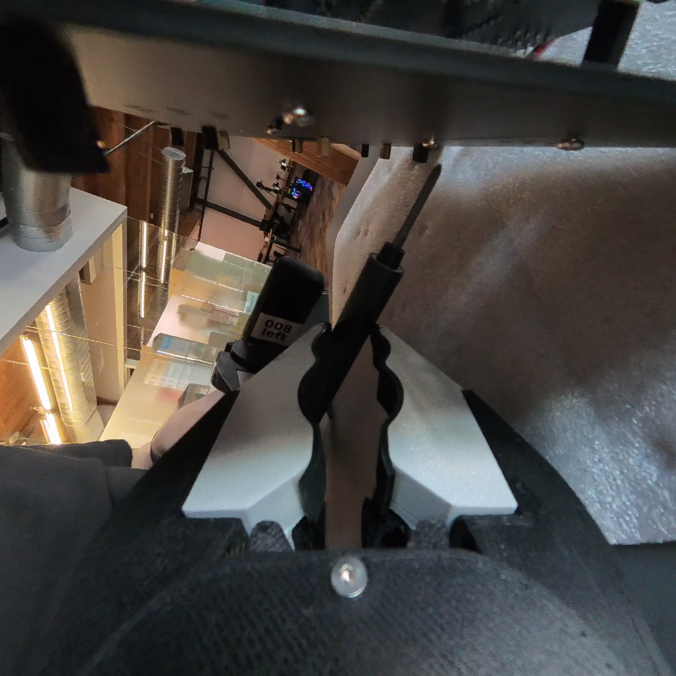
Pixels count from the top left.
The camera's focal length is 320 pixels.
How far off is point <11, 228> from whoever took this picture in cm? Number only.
266.1
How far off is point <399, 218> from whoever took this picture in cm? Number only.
21.8
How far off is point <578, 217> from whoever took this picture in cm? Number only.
9.5
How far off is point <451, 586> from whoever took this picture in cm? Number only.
4.6
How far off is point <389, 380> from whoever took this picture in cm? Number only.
10.0
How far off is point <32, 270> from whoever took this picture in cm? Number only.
265.1
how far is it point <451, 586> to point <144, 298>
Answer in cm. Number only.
512.0
